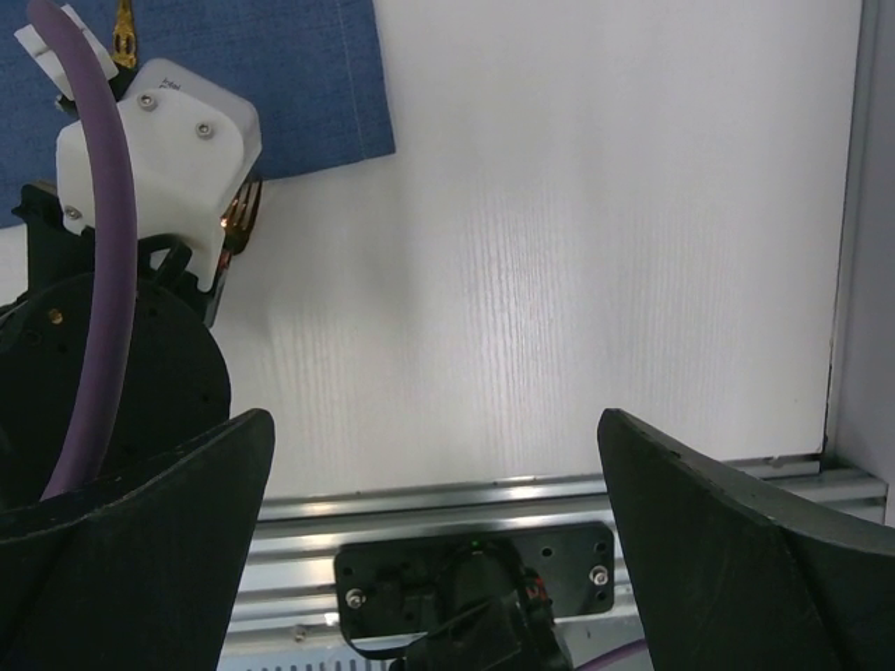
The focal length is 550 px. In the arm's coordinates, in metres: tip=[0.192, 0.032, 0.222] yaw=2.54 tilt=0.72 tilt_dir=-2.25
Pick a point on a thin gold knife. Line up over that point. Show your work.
Thin gold knife: pixel (126, 35)
Spot straight below the gripper: (413, 321)
Error right in the image ≈ -0.166 m
Error up in the image ≈ 0.166 m
Image right, in the arm's axes = (cos(yaw), sin(yaw)) = (cos(2.54), sin(2.54)) = (-0.824, 0.566)
Image up, in the arm's axes = (-sin(yaw), cos(yaw)) = (-0.566, -0.824)
Move = error right × image right + error up × image up = -0.166 × (-0.824, 0.566) + 0.166 × (-0.566, -0.824) = (0.043, -0.231) m
Target = tip + move = (0.192, 0.032) + (0.043, -0.231) = (0.235, -0.199) m
Length of the move = √(0.043² + (-0.231)²) = 0.235 m
Lined up before the move (within 0.02 m)? 0.235 ≥ 0.02, so no
